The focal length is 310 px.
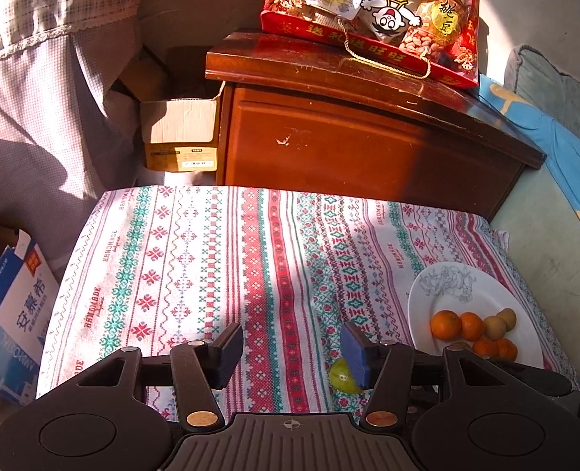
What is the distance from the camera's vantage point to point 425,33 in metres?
0.403

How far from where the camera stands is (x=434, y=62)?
0.446 metres

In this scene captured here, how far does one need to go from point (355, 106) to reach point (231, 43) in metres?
0.177

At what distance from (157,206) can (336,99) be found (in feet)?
0.763

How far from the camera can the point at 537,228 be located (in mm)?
366

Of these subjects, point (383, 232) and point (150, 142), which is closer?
point (383, 232)

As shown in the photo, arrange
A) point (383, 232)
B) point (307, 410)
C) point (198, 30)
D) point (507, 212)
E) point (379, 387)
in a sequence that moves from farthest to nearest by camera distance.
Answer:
point (198, 30), point (507, 212), point (383, 232), point (307, 410), point (379, 387)

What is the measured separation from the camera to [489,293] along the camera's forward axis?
0.326 metres

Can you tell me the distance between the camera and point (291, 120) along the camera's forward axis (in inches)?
13.01

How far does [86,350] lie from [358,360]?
0.215 m

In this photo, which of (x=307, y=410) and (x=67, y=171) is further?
(x=67, y=171)

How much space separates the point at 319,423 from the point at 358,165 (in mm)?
353

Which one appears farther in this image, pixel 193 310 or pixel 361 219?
pixel 361 219

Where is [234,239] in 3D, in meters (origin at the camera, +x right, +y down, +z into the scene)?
(-0.058, 0.004, 0.317)

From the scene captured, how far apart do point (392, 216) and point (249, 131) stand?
0.214 m

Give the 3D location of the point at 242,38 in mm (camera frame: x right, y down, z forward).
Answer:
(-69, -289, 376)

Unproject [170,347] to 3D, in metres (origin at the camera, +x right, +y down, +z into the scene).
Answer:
(-0.096, 0.087, 0.219)

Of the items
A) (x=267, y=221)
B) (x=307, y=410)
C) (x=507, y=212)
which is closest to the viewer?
(x=307, y=410)

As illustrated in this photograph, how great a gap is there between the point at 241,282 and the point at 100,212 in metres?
0.187

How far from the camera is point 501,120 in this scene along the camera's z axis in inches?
15.91

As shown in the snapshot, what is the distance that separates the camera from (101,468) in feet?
0.120

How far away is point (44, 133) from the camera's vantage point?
31.8 centimetres

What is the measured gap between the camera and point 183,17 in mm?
543
